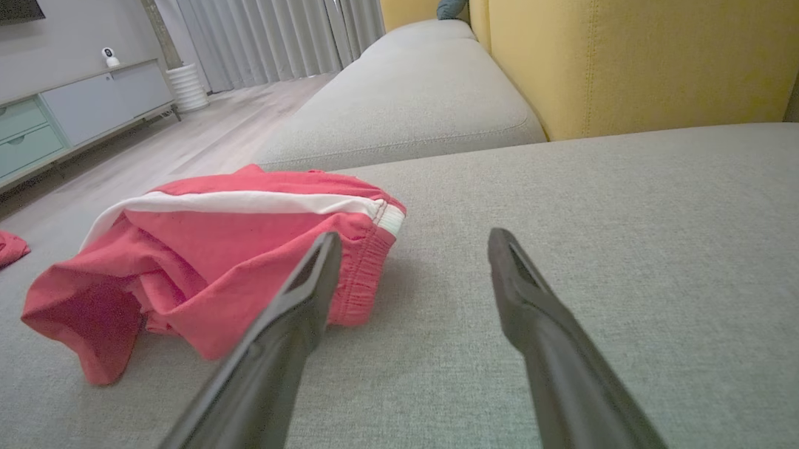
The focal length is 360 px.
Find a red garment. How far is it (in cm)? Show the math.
Pixel: (231, 250)
Edges: (22, 311), (403, 220)
Apparent span = √((403 − 22)² + (311 − 220)²) = 392 px
Physical span ≈ 21.4 cm
Distance = focal length × physical span / apparent span = 360 × 21.4 / 392 = 19.7 cm
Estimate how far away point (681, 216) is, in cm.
25.2
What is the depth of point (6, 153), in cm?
170.4
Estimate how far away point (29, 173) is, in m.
1.796
